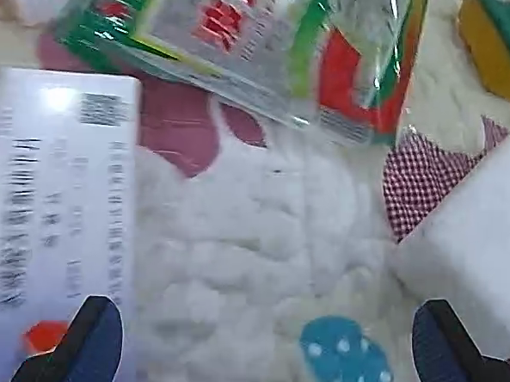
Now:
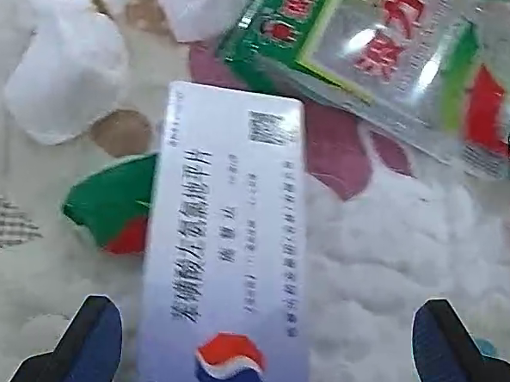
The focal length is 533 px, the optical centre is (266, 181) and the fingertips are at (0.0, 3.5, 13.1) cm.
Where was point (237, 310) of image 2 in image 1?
[60, 296]
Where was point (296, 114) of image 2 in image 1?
[131, 93]
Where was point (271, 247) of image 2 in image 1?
[97, 231]
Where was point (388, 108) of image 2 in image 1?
[233, 79]
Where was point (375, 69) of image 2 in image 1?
[215, 39]
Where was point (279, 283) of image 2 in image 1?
[105, 267]
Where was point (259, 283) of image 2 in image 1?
[84, 267]
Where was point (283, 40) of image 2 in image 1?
[118, 18]
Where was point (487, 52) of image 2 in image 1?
[339, 15]
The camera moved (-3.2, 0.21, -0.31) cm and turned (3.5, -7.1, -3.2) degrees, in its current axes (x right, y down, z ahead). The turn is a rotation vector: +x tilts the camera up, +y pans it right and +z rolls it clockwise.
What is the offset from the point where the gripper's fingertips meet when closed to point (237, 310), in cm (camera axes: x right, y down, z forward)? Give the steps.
In image 1: (60, 296)
Lens distortion: too large to triangulate
Estimated depth ≈ 13.6 cm
Right of the camera = (x − centre x) × depth / focal length = (237 − 266) × 13.6 / 533 = -0.7 cm
Down from the camera = (y − centre y) × depth / focal length = (310 − 181) × 13.6 / 533 = 3.3 cm
Offset = (right, down, depth) − fingertips = (-0.7, 3.3, 13.6) − (0.0, 3.5, 13.1) = (-0.7, -0.2, 0.5) cm
Would the fingertips close on that exact spot? maybe
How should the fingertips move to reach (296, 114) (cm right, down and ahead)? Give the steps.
In image 1: (131, 93)
Lens distortion: small
With the camera's turn undone = (131, 93) rotated by (-3.5, 7.1, 3.2) degrees = (204, 122)
Disparity in x = 204 − 296 = -92 px
Pixels from centre = 204 − 266 = -62 px
Depth = (focal length × move right − pixels from centre × move ahead) / disparity = (533 × (-3.2) − (-62) × (-0.31)) / (-92) = (-1705.6 − 19.22) / (-92) = -1724.82 / (-92) = 18.7 cm
Right of the camera = (x − centre x) × depth / focal length = (296 − 266) × 18.7 / 533 = 1.1 cm
Down from the camera = (y − centre y) × depth / focal length = (114 − 181) × 18.7 / 533 = -2.4 cm
Offset = (right, down, depth) − fingertips = (1.1, -2.4, 18.7) − (0.0, 3.5, 13.1) = (1.1, -5.9, 5.6) cm
Would the fingertips close on that exact spot? no
